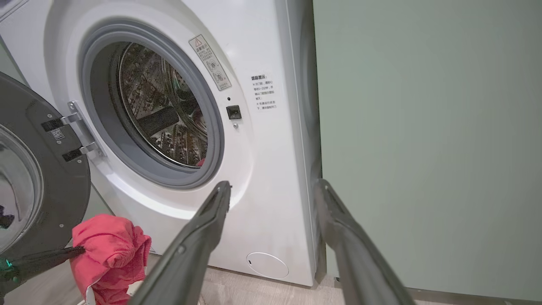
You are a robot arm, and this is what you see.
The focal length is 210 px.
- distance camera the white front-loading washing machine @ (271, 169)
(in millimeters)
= 359
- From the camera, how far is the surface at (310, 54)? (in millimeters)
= 269
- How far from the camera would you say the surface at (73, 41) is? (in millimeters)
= 369
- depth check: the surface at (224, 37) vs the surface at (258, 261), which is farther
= surface at (258, 261)
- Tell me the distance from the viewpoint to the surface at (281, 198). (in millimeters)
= 388
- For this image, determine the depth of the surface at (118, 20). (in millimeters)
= 325
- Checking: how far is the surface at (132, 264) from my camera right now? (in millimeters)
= 336
